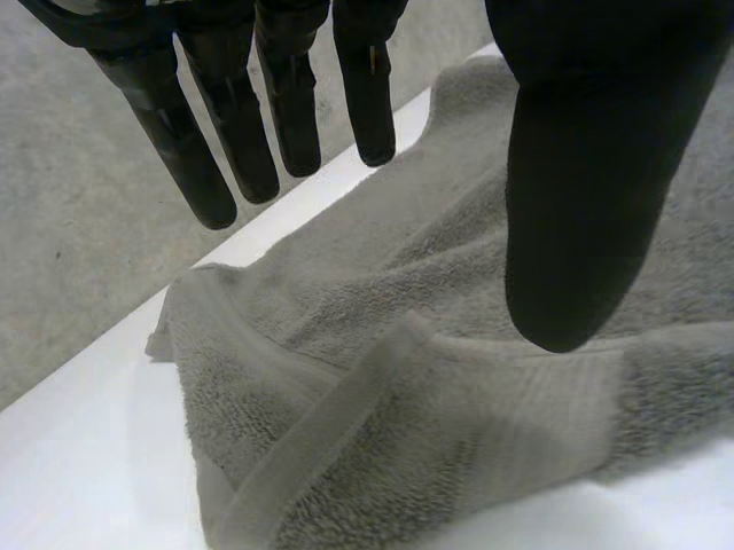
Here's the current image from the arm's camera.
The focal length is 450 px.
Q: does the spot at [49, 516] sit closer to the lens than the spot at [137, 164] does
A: Yes.
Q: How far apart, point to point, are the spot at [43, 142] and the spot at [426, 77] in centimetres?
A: 62.5
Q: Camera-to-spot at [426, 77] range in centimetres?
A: 83.9
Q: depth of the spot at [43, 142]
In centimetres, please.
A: 49.1
